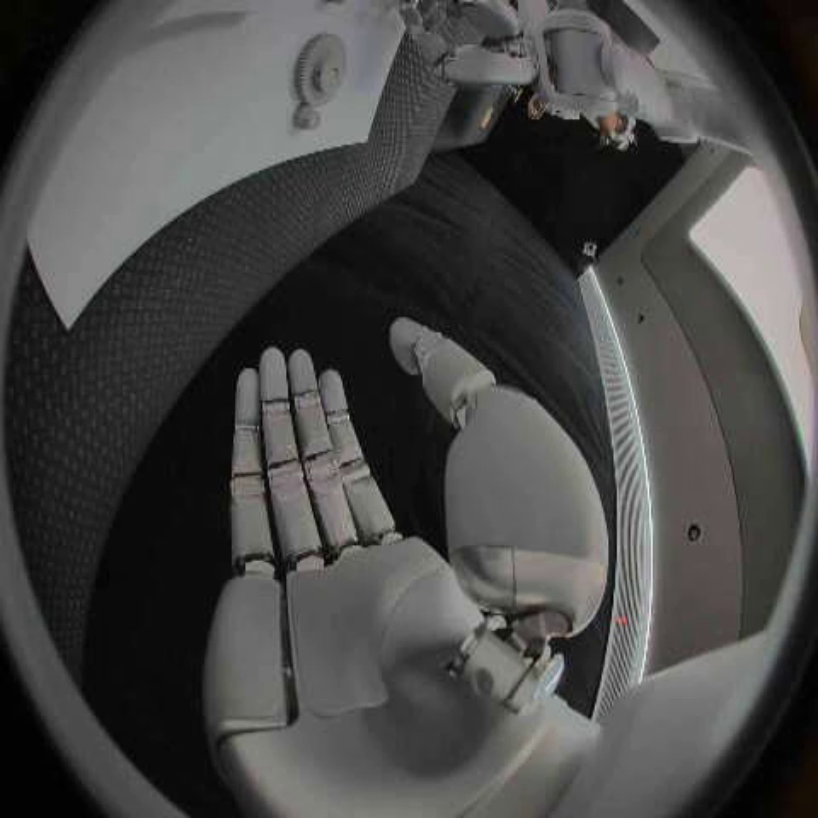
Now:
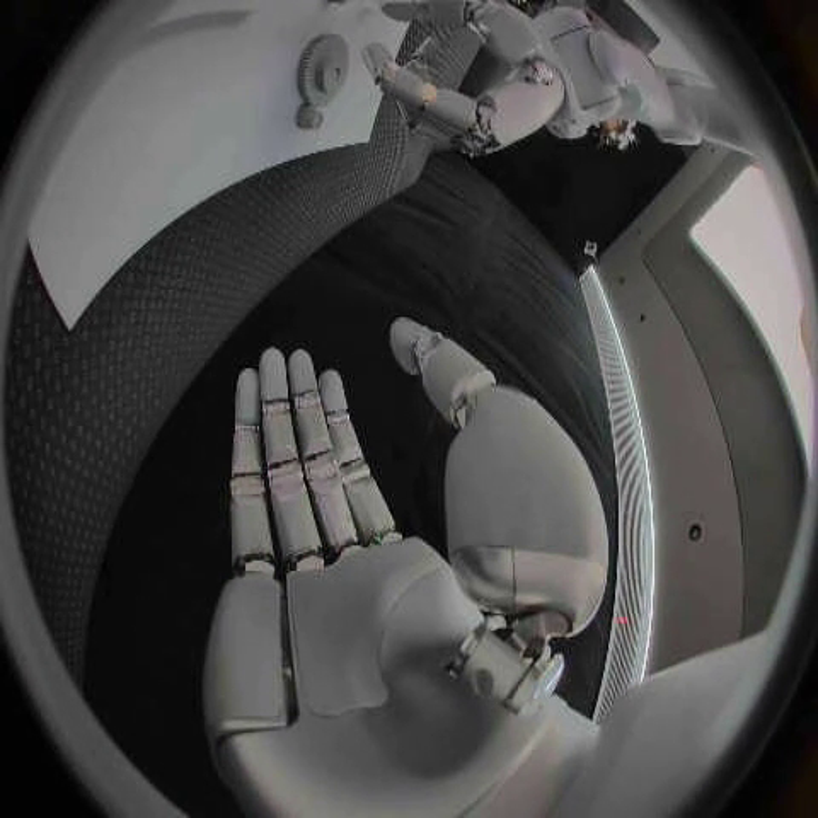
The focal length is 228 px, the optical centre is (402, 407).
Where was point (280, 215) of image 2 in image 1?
[278, 215]
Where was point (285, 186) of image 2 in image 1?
[283, 186]
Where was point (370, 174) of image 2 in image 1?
[369, 174]
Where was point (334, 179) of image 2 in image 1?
[333, 179]
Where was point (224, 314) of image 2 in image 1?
[222, 313]
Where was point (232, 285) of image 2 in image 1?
[230, 284]
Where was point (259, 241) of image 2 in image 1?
[258, 240]
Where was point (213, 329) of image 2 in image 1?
[212, 329]
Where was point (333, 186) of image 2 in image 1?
[331, 186]
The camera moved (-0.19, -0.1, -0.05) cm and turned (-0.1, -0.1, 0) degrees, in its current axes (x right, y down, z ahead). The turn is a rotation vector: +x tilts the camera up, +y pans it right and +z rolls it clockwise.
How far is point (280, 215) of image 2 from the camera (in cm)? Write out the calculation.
Match in image 1: (278, 215)
Lens distortion: too large to triangulate
Estimated depth ≈ 20.6 cm
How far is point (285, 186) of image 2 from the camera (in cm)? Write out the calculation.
Match in image 1: (283, 186)
Lens distortion: too large to triangulate
Estimated depth ≈ 18.5 cm
